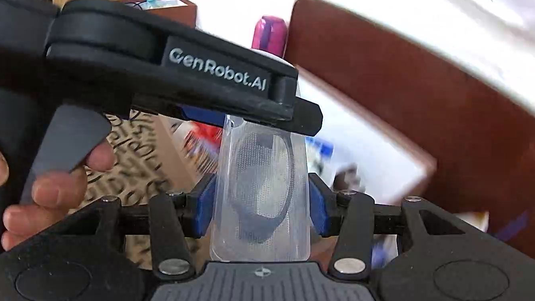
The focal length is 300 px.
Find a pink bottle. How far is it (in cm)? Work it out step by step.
Pixel: (270, 30)
Edge pixels: (254, 32), (286, 38)
Apparent size = √((286 - 254)² + (38 - 32)²) = 33 px
True size ≈ 6.4 cm
Depth = focal length × true size / apparent size = 300 × 6.4 / 33 = 58.2 cm
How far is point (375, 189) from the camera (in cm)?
41.0
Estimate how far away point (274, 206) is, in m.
0.114
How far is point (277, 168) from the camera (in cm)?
12.2
